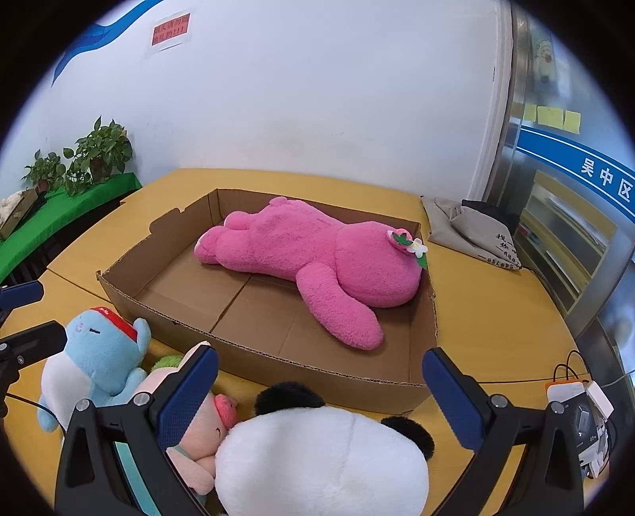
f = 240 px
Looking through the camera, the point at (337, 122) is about 775 millimeters away.
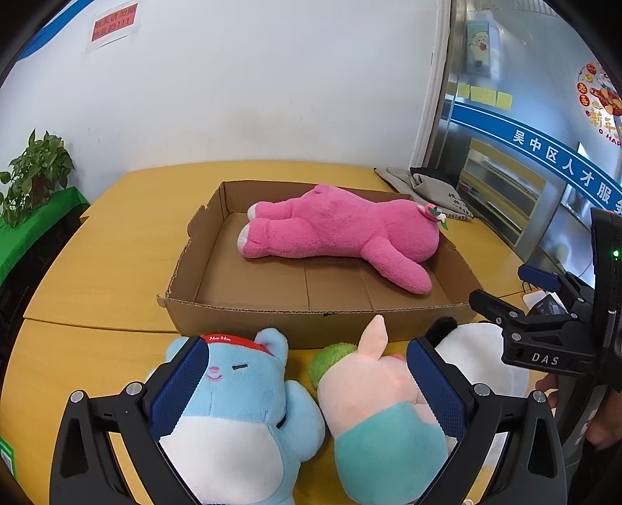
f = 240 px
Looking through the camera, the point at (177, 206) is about 555 millimeters away.
